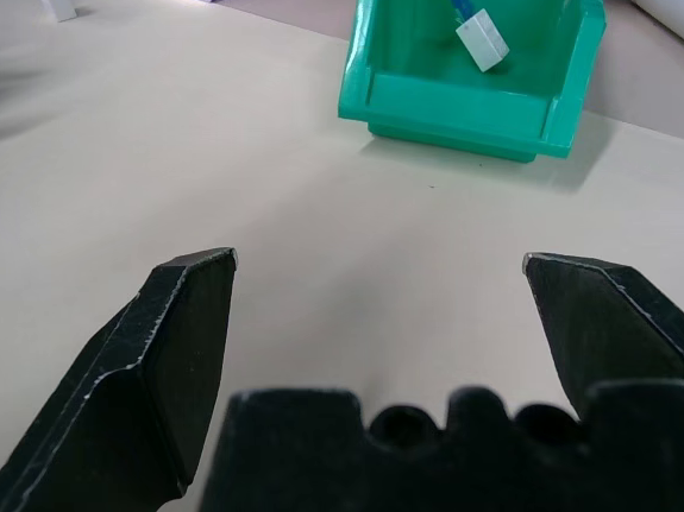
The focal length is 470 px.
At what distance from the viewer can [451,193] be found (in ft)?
0.788

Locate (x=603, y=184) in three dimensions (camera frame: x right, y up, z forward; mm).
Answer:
(134, 37, 236)

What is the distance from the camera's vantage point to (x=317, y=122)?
0.289 metres

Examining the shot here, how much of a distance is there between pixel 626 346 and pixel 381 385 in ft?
0.345

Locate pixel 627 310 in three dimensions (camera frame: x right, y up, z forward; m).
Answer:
(0.042, -0.008, 0.068)

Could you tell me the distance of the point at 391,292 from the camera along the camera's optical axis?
0.193 m

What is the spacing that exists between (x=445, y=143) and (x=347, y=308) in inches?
4.37

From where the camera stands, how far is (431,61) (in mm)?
309

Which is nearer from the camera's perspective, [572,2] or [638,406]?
[638,406]

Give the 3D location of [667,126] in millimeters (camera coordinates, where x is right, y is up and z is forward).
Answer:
(190, 76, 268)

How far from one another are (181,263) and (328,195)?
0.540 ft

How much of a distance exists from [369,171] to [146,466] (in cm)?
21.0

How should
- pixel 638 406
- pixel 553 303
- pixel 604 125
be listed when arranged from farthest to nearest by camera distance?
1. pixel 604 125
2. pixel 553 303
3. pixel 638 406

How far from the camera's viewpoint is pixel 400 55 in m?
0.294

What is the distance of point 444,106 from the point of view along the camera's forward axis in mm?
227

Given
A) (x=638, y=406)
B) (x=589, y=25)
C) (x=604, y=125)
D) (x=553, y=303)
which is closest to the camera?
(x=638, y=406)

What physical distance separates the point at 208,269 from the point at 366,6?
0.205 meters

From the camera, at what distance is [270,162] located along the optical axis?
264 millimetres

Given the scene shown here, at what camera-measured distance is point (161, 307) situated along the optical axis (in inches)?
2.62

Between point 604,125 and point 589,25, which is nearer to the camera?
point 589,25

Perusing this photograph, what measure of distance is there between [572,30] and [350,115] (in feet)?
0.391

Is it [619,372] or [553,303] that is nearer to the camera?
[619,372]

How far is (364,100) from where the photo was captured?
233 millimetres
